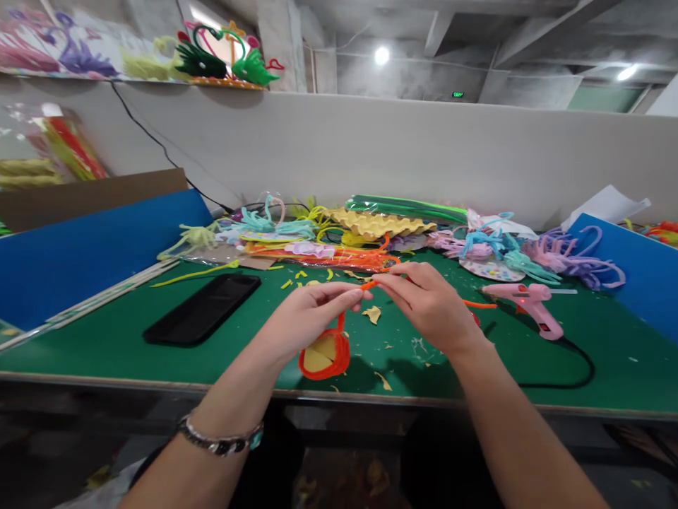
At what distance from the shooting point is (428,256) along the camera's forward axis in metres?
0.528

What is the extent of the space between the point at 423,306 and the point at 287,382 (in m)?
0.212

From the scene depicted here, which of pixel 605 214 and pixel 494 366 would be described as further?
pixel 605 214

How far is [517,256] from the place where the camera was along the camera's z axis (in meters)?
0.429

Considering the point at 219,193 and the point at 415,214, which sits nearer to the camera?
the point at 415,214

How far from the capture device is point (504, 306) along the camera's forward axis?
0.358m

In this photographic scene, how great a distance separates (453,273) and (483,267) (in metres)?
0.075

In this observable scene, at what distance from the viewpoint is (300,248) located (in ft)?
1.659

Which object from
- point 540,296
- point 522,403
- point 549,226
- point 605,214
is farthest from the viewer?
point 549,226

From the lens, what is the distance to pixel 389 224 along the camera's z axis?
20.39 inches

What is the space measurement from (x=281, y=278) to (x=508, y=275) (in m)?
0.475

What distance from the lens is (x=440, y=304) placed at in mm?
172

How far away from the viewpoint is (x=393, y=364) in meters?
0.279

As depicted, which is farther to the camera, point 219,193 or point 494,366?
point 219,193

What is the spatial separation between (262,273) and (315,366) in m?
0.302

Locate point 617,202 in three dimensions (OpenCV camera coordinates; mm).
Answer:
(589, -147, 384)

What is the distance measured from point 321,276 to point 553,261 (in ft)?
1.598

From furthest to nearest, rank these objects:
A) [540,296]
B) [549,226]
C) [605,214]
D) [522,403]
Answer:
1. [549,226]
2. [605,214]
3. [540,296]
4. [522,403]

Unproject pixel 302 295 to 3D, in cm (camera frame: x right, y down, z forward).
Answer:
(-3.2, 4.9, 21.3)

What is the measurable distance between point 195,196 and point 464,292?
673mm

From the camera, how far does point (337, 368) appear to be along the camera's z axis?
22.9 cm

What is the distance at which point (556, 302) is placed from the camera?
1.189 ft

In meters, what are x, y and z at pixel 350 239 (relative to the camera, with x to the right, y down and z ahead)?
(0.030, -0.050, 0.551)
